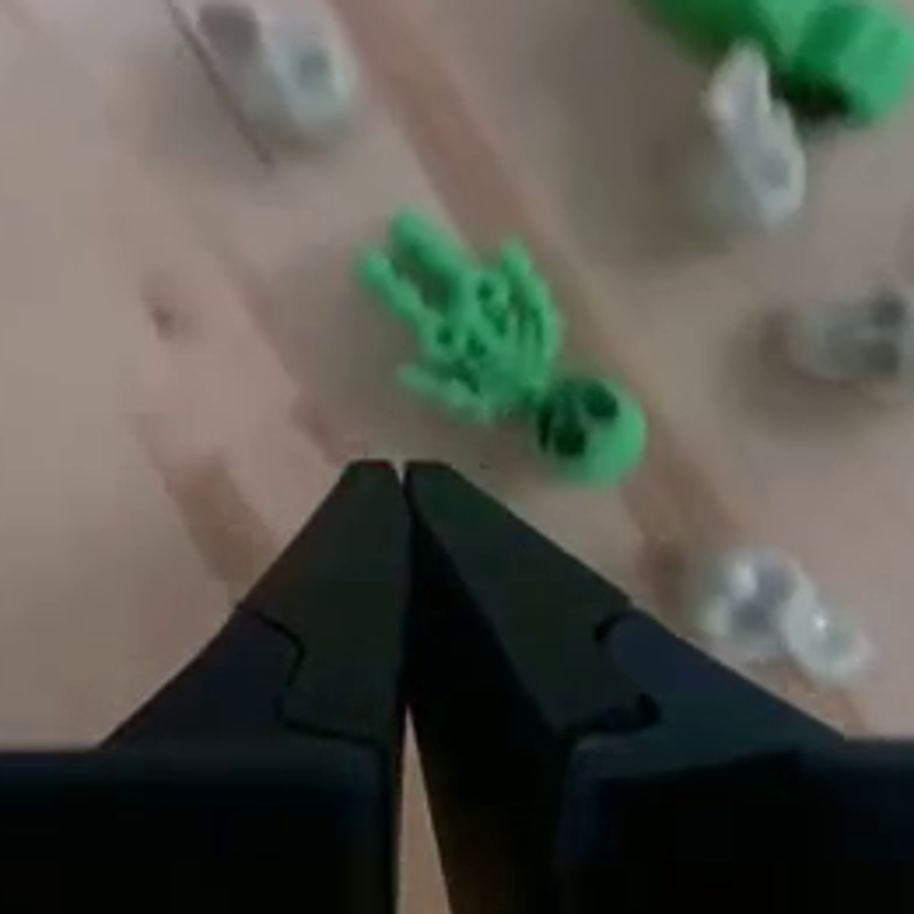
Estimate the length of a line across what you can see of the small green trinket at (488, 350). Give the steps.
Physical size ≈ 3.3 cm
Edges: (395, 220), (583, 482)
Size in the image = √((583 - 395)² + (482 - 220)²) = 322 px
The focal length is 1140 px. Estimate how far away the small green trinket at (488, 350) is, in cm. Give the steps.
Depth = focal length × physical size / size in the image = 1140 × 3.3 / 322 = 11.7 cm
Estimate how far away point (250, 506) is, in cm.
12.7
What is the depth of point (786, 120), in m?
0.12
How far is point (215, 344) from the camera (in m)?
0.13
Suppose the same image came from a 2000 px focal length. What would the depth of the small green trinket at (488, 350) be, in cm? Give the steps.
Depth = focal length × physical size / size in the image = 2000 × 3.3 / 322 = 20.5 cm
